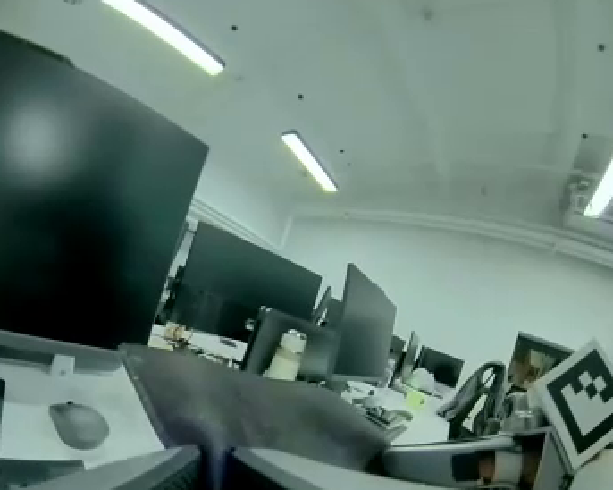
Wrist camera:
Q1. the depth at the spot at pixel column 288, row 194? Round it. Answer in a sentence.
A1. From the lens, the spot at pixel column 288, row 194 is about 508 cm away.

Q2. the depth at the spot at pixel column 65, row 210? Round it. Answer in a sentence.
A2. From the lens, the spot at pixel column 65, row 210 is about 21 cm away.

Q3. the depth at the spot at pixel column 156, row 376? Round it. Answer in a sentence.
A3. From the lens, the spot at pixel column 156, row 376 is about 9 cm away.

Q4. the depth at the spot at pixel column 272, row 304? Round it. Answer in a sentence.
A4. From the lens, the spot at pixel column 272, row 304 is about 102 cm away.

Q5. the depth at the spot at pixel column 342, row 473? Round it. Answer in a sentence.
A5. From the lens, the spot at pixel column 342, row 473 is about 7 cm away.

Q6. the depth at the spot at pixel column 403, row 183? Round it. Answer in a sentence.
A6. From the lens, the spot at pixel column 403, row 183 is about 435 cm away.

